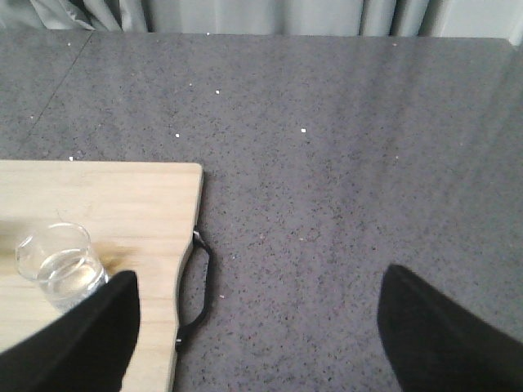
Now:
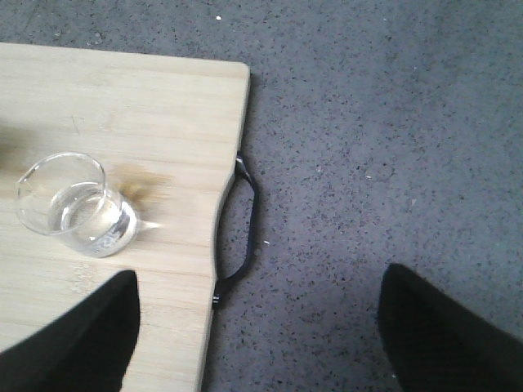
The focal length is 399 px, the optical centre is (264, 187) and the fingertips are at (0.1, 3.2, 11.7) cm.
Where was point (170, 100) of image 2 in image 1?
[139, 192]
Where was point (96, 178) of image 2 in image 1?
[81, 244]
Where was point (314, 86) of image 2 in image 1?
[254, 177]
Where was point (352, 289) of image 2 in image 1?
[294, 325]
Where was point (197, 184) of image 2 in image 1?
[161, 252]
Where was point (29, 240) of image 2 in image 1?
[15, 308]
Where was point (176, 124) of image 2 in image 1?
[144, 209]
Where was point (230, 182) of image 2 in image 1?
[189, 249]
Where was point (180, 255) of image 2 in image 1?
[147, 307]
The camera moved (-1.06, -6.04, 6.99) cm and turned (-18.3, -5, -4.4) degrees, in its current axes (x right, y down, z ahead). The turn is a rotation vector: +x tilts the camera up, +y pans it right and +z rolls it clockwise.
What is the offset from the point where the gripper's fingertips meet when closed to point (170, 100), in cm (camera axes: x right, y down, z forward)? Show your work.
Match in image 1: (139, 192)
Lens distortion: small
With the camera's turn undone = (139, 192) rotated by (18.3, 5, 4.4) degrees = (176, 53)
Parallax in y = 53 - 100 = -47 px
Pixels from centre = 53 - 187 = -134 px
Depth = (focal length * move down - pixels from centre * move ahead) / parallax = (399 * (-6.04) - (-134) * 6.99) / (-47) = (-2409.96 - (-936.66)) / (-47) = -1473.3 / (-47) = 31.3 cm
Right of the camera = (x - centre x) * depth / focal length = (170 - 264) * 31.3 / 399 = -7.4 cm
Down from the camera = (y - centre y) * depth / focal length = (100 - 187) * 31.3 / 399 = -6.8 cm
From the fingertips = (right, down, depth) - fingertips = (-7.4, -6.8, 31.3) - (0.1, 3.2, 11.7) = (-7.5, -10.0, 19.6) cm
Would the fingertips close on that exact spot? no
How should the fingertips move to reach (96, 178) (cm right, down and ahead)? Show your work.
Match in image 1: (81, 244)
Lens distortion: small
With the camera's turn undone = (81, 244) rotated by (18.3, 5, 4.4) degrees = (121, 103)
Parallax in y = 103 - 178 = -75 px
Pixels from centre = 103 - 187 = -84 px
Depth = (focal length * move down - pixels from centre * move ahead) / parallax = (399 * (-6.04) - (-84) * 6.99) / (-75) = (-2409.96 - (-587.16)) / (-75) = -1822.8 / (-75) = 24.3 cm
Right of the camera = (x - centre x) * depth / focal length = (96 - 264) * 24.3 / 399 = -10.2 cm
Down from the camera = (y - centre y) * depth / focal length = (178 - 187) * 24.3 / 399 = -0.5 cm
From the fingertips = (right, down, depth) - fingertips = (-10.2, -0.5, 24.3) - (0.1, 3.2, 11.7) = (-10.3, -3.7, 12.6) cm
Would the fingertips close on that exact spot? no
